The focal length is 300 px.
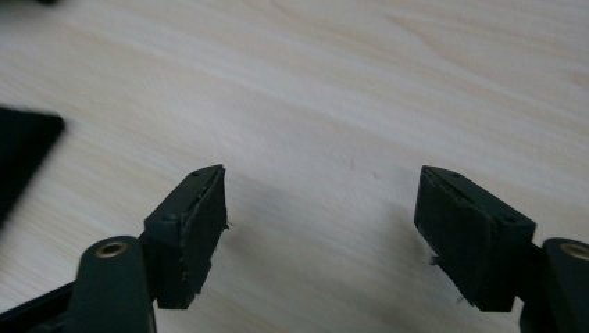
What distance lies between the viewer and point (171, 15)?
164mm

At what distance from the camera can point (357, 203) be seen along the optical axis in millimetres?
117

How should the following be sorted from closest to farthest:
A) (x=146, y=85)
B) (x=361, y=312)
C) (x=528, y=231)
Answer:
(x=528, y=231), (x=361, y=312), (x=146, y=85)

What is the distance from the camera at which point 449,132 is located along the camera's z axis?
12.8cm

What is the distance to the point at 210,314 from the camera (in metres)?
0.102

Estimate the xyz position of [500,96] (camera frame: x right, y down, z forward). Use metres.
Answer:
(0.093, -0.031, 0.135)

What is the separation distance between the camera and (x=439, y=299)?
0.102m

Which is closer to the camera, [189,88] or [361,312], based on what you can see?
[361,312]

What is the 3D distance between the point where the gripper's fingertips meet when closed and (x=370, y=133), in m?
0.035

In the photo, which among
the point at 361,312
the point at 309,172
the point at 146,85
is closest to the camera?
the point at 361,312

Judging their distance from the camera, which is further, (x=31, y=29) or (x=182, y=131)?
(x=31, y=29)

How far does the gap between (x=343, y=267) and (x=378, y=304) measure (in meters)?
0.016

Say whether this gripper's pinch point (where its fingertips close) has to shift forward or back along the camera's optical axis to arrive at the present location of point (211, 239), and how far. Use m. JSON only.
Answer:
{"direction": "back", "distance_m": 0.031}

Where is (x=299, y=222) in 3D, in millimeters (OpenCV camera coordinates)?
(2, 21, 114)

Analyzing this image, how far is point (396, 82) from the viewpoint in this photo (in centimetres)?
14.0

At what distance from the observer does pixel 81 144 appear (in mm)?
132

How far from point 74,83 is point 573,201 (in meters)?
0.222

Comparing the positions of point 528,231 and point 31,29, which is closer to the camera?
point 528,231

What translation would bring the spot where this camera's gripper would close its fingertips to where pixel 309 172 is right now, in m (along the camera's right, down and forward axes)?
(-0.003, -0.004, 0.010)

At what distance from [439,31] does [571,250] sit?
0.414ft

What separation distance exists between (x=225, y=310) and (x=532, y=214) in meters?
0.118

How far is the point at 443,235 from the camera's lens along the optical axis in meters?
0.080

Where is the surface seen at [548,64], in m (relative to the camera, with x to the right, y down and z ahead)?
(0.120, -0.048, 0.142)

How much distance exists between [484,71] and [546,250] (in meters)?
0.108

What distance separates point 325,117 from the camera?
133 millimetres

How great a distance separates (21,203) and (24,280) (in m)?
0.032

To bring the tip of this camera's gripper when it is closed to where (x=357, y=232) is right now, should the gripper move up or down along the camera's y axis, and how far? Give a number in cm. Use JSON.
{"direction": "down", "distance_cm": 1.8}
